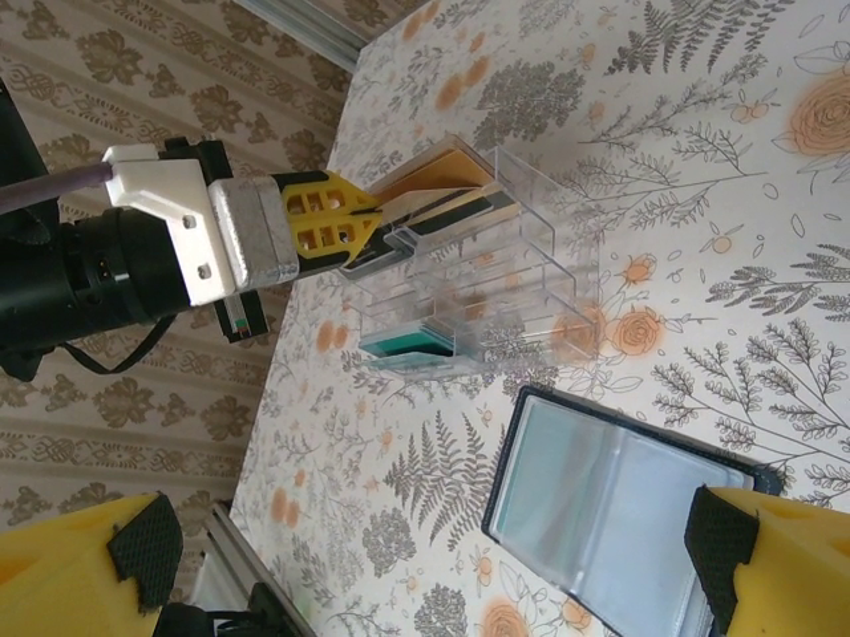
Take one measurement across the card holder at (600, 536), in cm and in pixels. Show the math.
True size: about 10.0 cm
Edge pixels: (588, 607), (654, 429)
Apparent size = sqrt((654 - 588)^2 + (607 - 429)^2) = 190 px
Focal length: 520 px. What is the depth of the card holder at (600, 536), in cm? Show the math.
Distance = focal length * true size / apparent size = 520 * 10.0 / 190 = 27.4 cm
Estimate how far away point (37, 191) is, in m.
0.165
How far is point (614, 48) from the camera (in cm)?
37.2
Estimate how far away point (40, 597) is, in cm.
6.1
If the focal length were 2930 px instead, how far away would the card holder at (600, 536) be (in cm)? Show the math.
Distance = focal length * true size / apparent size = 2930 * 10.0 / 190 = 154.2 cm
